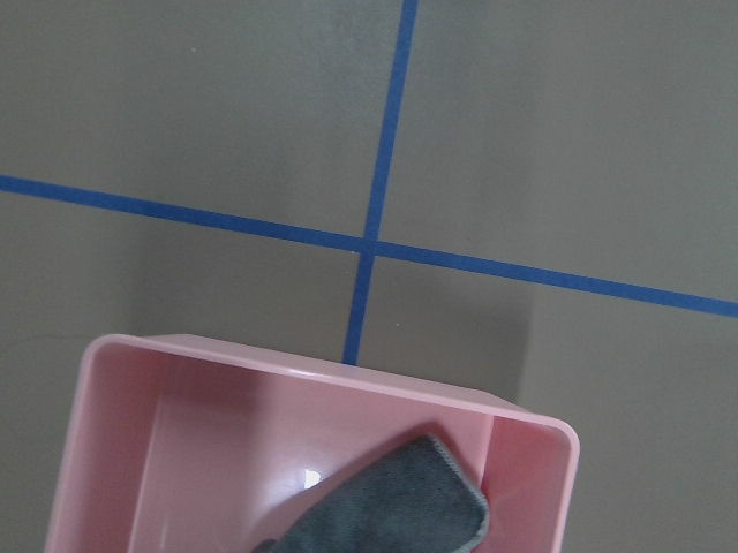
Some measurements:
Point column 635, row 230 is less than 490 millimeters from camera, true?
Yes.

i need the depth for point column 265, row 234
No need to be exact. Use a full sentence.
The camera sees point column 265, row 234 at a depth of 364 millimeters.

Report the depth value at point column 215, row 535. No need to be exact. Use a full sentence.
From the lens, point column 215, row 535 is about 358 millimeters away.

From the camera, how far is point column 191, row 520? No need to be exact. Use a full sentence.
Point column 191, row 520 has a depth from the camera of 357 millimeters.

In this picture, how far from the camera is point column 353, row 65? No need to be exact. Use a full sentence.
The depth at point column 353, row 65 is 367 millimeters.

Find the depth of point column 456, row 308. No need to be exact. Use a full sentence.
The distance between the lens and point column 456, row 308 is 371 millimeters.

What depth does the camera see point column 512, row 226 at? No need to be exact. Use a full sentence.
The depth of point column 512, row 226 is 373 millimeters.

